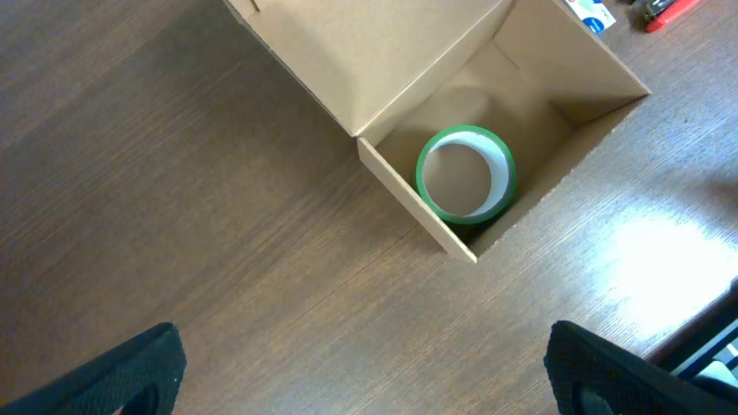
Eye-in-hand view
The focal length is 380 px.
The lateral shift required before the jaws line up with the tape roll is 98 millimeters right.
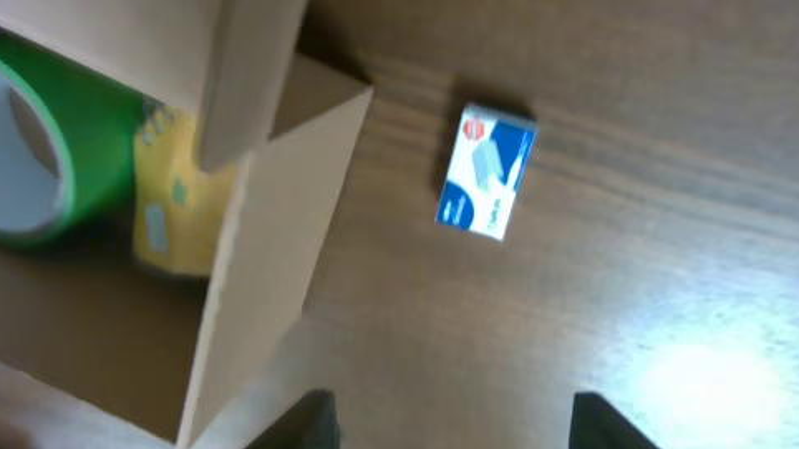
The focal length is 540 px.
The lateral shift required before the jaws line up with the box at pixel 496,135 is 15 millimeters right.
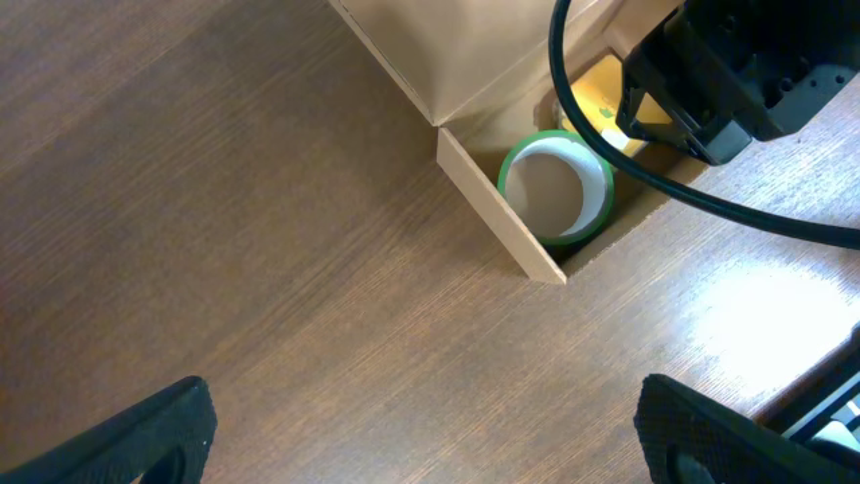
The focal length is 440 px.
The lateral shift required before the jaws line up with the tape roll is 109 millimeters right.
